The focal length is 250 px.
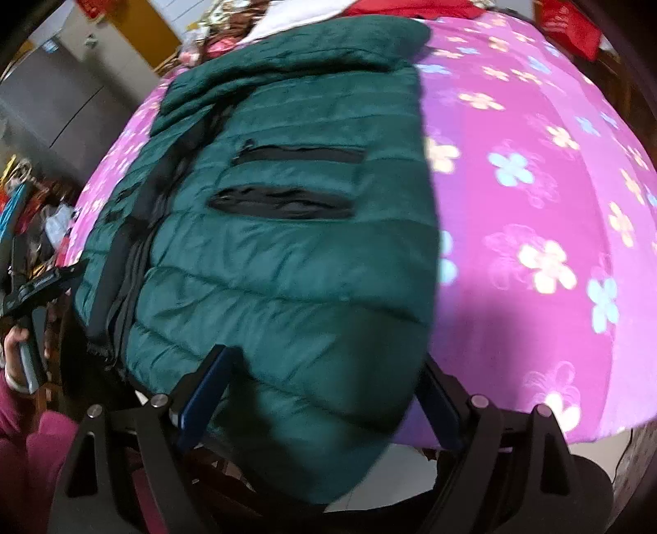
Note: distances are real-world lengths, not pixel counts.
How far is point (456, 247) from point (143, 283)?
0.224 m

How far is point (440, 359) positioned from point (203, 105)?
41.3 centimetres

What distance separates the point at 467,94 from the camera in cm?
17.0

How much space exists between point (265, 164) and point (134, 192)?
0.208m

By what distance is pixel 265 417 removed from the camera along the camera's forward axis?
93 millimetres

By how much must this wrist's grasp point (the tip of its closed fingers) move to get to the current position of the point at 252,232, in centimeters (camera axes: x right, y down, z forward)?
(-3.8, -6.4, 1.0)

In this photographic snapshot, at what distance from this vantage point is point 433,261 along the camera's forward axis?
0.106 metres

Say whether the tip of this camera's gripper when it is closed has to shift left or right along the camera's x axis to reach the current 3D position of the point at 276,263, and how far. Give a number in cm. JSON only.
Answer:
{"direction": "left", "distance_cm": 2.2}

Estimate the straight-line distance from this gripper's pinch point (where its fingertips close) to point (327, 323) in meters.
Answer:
0.035

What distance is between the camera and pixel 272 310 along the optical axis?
4.57 inches

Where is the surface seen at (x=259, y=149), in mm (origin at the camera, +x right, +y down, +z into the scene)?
(-45, -102, 174)

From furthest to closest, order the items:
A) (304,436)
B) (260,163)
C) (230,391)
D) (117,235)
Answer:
(117,235)
(260,163)
(230,391)
(304,436)

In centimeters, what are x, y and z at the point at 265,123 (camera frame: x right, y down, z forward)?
(-4.7, -14.1, 19.1)

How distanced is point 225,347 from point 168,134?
0.365 metres

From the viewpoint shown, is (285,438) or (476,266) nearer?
(285,438)

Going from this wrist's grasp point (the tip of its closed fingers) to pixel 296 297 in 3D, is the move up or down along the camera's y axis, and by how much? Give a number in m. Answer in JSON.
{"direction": "up", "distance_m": 0.029}

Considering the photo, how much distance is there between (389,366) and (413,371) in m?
0.011

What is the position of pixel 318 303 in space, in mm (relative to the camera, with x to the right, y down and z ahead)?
(0, 10, 110)

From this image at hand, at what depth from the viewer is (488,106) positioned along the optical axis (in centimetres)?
15.7

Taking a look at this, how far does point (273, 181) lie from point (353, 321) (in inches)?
4.29

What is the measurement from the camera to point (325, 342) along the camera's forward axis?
0.096 meters

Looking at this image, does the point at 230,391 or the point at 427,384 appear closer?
the point at 427,384

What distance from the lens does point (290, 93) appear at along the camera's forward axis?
208 mm

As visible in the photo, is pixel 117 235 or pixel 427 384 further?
pixel 117 235

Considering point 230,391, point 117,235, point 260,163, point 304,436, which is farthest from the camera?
point 117,235

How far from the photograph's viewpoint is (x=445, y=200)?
0.141 metres

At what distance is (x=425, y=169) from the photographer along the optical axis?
4.80 inches
